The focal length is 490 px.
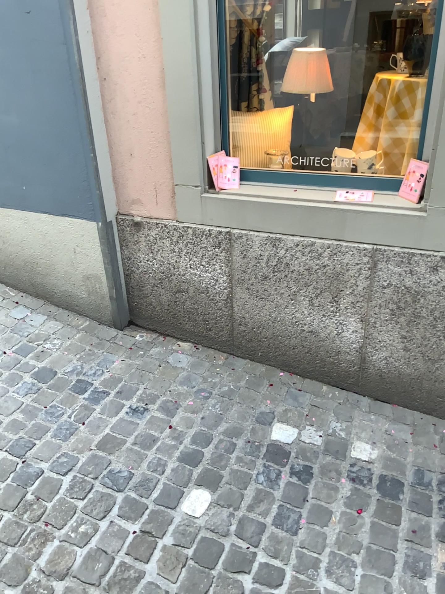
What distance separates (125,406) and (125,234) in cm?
84

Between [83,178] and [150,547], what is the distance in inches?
62.5

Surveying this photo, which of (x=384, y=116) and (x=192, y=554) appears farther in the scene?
(x=384, y=116)

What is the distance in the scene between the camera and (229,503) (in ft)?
5.72

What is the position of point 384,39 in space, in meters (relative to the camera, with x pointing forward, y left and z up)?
(3.02, -1.00, 1.54)

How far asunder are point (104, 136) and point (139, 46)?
0.42m

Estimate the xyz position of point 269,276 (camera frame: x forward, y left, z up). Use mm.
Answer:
(2211, -213, 65)

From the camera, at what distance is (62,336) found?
2533 mm

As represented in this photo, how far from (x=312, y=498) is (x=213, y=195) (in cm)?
129

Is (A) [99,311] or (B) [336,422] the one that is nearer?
(B) [336,422]

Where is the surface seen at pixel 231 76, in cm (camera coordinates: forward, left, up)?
(226, -5, 98)

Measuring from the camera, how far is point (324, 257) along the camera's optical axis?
2.06 m

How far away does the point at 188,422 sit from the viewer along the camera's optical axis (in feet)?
6.82

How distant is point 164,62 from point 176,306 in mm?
1126

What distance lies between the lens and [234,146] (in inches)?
89.3

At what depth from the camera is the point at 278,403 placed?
219cm

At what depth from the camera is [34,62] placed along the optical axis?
7.00ft

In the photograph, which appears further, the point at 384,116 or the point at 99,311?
the point at 99,311

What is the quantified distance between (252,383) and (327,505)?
0.69 meters

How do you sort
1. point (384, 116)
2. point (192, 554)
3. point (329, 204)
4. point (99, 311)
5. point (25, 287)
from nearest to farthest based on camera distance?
point (192, 554), point (329, 204), point (384, 116), point (99, 311), point (25, 287)

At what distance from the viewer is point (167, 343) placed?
8.36 ft

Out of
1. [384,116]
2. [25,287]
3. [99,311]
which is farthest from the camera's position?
[25,287]

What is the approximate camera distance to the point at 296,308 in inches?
87.4
